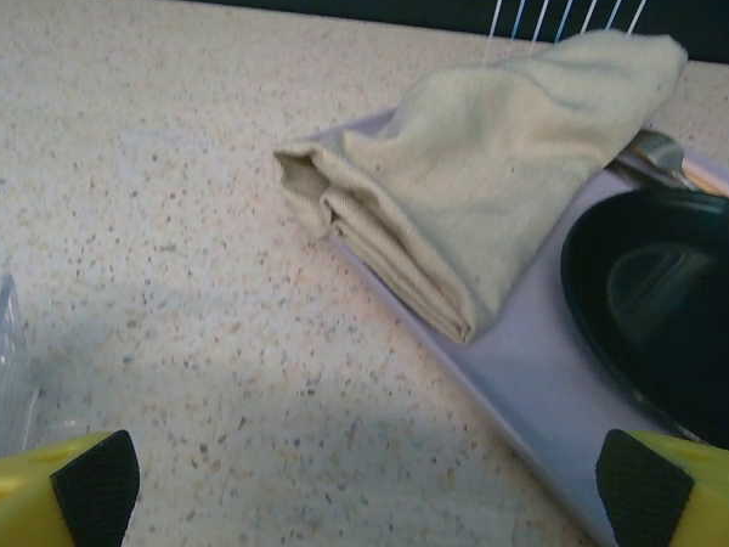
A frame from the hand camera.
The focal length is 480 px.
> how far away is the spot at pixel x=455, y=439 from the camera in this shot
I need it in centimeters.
17.6 centimeters
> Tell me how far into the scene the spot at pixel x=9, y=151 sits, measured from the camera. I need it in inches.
10.6 inches
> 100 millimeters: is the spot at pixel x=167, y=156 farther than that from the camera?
yes
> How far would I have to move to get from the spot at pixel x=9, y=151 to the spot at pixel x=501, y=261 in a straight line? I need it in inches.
10.9 inches
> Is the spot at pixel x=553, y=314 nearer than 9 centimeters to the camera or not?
no
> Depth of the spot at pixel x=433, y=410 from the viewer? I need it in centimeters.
18.3 centimeters
